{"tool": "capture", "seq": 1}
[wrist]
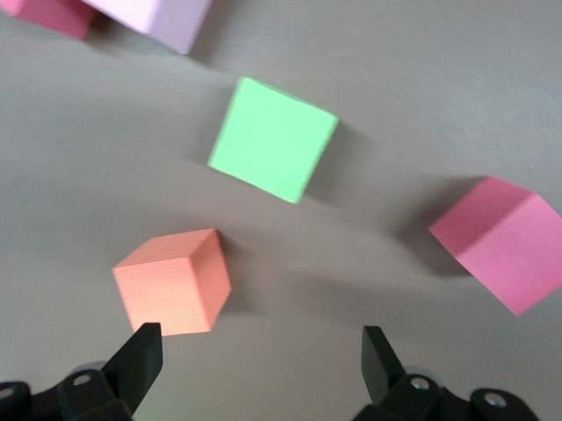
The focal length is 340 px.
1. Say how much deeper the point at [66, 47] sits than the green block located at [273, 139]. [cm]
5.7 centimetres.
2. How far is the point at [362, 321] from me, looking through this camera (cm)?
30.0 centimetres.
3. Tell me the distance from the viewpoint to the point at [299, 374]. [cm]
32.2 centimetres.
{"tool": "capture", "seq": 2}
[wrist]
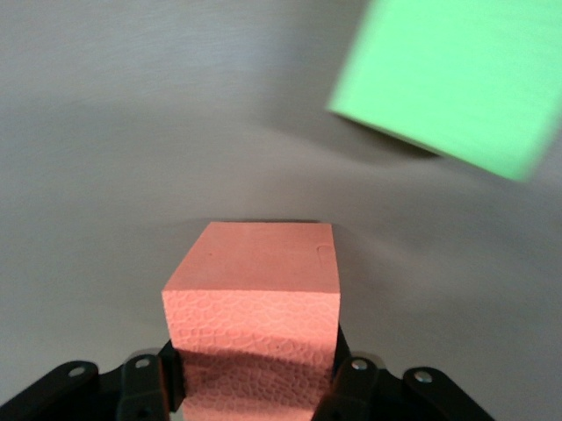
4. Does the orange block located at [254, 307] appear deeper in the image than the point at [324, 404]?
Yes.
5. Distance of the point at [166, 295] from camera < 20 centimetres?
Yes.
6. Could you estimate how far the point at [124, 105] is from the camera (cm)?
16.7 centimetres.
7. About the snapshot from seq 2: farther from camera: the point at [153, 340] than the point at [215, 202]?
Yes.
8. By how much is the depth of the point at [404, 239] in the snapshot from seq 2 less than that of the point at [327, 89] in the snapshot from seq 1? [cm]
7.9 centimetres.
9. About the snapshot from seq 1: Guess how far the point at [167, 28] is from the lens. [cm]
21.0 centimetres.
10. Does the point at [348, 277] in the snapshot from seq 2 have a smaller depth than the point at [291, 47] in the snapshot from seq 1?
Yes.
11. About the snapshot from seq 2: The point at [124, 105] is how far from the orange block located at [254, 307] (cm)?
12.3 centimetres.
